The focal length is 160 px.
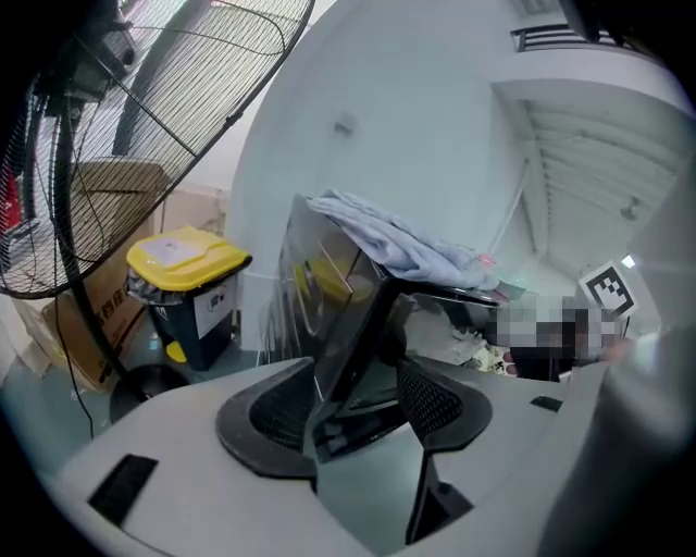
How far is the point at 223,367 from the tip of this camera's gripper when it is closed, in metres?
0.938

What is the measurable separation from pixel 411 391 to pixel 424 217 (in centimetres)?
113.4

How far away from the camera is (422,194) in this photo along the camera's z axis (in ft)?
2.991

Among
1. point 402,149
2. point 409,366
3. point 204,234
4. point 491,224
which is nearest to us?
point 409,366

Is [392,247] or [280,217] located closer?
[392,247]

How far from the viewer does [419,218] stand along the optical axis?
99.3 cm

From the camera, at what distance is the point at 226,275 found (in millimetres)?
518

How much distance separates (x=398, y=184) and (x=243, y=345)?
4.072 feet

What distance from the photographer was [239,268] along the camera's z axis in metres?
0.581

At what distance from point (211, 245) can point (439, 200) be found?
130.3 cm

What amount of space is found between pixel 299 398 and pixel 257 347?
957 mm

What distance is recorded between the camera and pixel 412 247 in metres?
0.077

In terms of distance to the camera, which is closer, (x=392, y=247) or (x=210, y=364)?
(x=392, y=247)

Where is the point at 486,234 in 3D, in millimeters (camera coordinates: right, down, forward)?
(1426, -466, 1432)

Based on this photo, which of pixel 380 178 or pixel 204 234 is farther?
pixel 380 178

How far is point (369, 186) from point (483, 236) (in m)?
1.435

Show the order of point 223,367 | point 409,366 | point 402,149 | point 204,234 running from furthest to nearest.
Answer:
point 402,149 > point 223,367 > point 204,234 > point 409,366

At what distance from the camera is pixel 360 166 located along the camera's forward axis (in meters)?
0.714

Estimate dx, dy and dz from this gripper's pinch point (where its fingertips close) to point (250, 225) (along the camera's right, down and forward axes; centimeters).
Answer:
(-46.7, -29.2, 54.8)

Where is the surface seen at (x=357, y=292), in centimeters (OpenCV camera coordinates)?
(0.3, 0.8, 9.5)

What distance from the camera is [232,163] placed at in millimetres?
719

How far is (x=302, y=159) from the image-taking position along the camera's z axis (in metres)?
0.611

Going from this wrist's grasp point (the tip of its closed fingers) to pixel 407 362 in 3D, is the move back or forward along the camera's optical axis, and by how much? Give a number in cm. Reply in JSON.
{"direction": "back", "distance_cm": 3.2}

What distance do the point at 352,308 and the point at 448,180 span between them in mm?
1253

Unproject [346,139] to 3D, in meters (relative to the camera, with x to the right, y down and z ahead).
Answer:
(-0.027, -0.638, 0.625)

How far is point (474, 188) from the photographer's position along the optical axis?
1.048m

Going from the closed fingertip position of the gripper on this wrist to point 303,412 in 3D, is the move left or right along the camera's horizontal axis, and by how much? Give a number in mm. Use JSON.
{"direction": "left", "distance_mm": 33}
